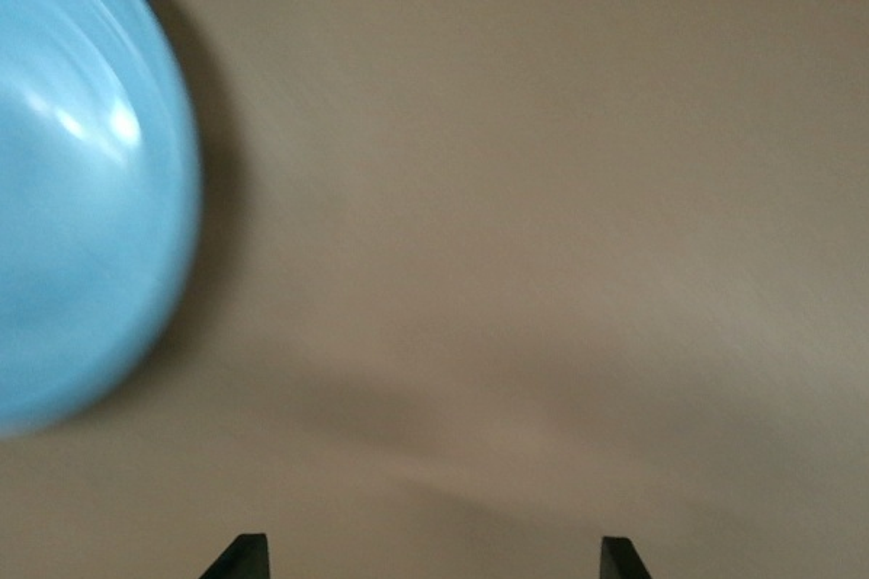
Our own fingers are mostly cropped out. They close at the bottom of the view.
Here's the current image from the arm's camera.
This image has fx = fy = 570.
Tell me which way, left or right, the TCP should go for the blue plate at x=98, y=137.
Left.
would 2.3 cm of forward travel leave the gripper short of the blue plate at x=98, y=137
Yep.
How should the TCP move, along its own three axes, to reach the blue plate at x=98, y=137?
12.6 cm left / 13.8 cm up / 5.2 cm forward.
